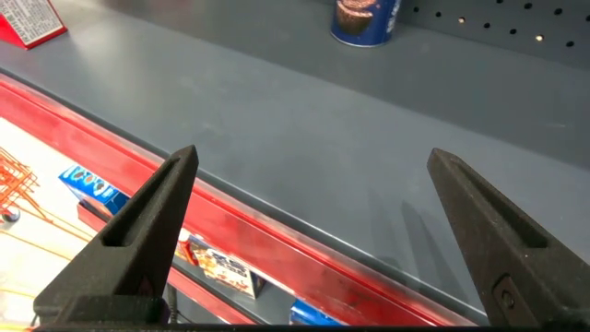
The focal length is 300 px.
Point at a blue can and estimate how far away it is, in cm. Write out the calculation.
Location: (363, 22)
Opposite edges: (332, 23), (394, 23)
Size in the image = 394 − 332 = 62 px
True size ≈ 6.4 cm
Distance = focal length × true size ÷ size in the image = 300 × 6.4 ÷ 62 = 31.0 cm
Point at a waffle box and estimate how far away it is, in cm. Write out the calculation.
Location: (224, 268)
Opposite edges: (190, 250), (260, 289)
Size in the image = √((260 − 190)² + (289 − 250)²) = 80 px
True size ≈ 13.7 cm
Distance = focal length × true size ÷ size in the image = 300 × 13.7 ÷ 80 = 51.4 cm
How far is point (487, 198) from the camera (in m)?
0.10
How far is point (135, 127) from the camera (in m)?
0.24
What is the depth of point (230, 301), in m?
0.53
